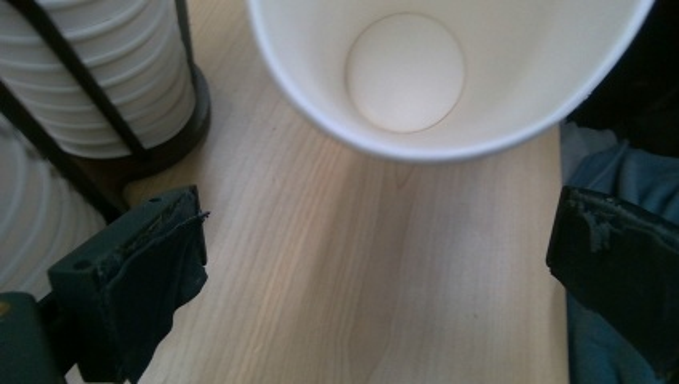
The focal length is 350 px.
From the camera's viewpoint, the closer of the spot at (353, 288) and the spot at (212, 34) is the spot at (353, 288).
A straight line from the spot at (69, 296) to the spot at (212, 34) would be 0.256 m long.
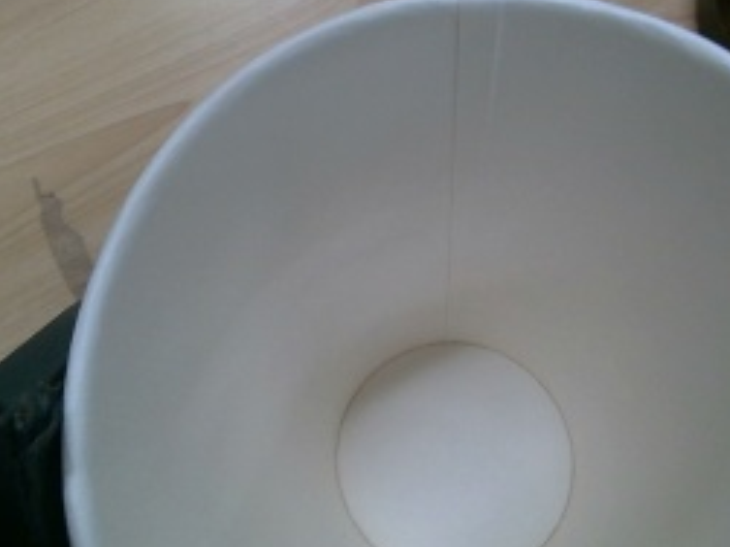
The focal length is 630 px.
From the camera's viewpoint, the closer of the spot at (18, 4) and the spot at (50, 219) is the spot at (50, 219).
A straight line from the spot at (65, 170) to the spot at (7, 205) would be 0.020 m long.
